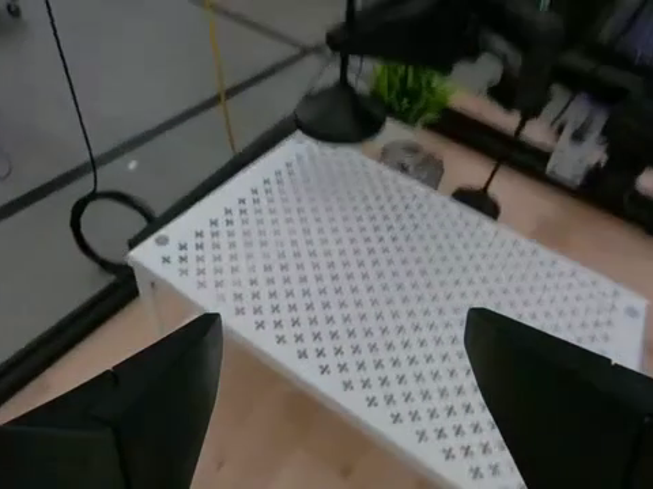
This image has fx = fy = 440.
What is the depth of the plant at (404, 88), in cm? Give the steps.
True size ~ 9.7 cm
Endpoints: (375, 74), (442, 108)
Apparent size = sqrt((442 - 375)**2 + (108 - 74)**2) = 75 px
Depth = focal length * true size / apparent size = 440 * 9.7 / 75 = 56.9 cm
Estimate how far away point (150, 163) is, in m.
1.86
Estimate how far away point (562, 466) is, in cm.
7.3
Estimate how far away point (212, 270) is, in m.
0.30
